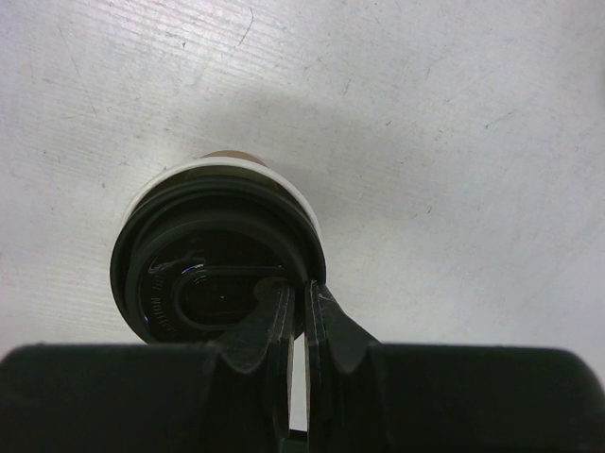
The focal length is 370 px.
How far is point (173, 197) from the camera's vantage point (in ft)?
0.461

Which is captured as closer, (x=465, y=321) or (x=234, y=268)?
(x=234, y=268)

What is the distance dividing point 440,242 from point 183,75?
8.29 inches

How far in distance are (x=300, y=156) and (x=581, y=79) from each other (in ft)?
0.653

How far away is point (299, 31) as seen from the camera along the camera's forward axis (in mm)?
217

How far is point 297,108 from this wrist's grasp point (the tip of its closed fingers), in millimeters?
124

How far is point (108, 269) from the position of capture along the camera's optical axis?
0.829 ft

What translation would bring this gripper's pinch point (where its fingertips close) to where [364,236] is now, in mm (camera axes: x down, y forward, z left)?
(-11, 121, -49)

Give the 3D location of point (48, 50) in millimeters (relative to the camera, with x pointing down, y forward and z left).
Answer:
(-97, 203, 139)

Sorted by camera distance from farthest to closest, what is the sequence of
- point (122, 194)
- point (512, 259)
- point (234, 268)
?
point (512, 259), point (122, 194), point (234, 268)

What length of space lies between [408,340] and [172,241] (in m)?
0.240

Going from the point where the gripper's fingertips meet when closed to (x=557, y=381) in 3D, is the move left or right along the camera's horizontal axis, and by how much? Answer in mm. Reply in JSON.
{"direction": "right", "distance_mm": 24}

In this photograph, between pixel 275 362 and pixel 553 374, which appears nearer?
pixel 553 374

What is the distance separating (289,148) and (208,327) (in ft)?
0.428

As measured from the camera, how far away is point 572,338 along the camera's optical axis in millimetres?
334

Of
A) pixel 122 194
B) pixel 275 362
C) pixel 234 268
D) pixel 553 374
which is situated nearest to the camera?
pixel 553 374

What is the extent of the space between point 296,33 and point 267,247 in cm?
14.4

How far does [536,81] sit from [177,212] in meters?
0.248

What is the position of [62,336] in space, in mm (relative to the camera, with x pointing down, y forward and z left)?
(81, 266, 172)

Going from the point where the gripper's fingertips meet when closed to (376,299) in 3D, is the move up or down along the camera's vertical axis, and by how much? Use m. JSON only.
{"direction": "down", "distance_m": 0.039}

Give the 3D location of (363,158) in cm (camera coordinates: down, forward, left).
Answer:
(-4.5, 24.9, -4.2)

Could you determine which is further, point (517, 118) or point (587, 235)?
point (587, 235)

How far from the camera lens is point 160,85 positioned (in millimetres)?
217

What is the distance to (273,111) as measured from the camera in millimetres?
231

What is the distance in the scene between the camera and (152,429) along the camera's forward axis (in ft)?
0.091

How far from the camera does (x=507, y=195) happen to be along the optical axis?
274 mm

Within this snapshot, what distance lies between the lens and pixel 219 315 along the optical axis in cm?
15.2
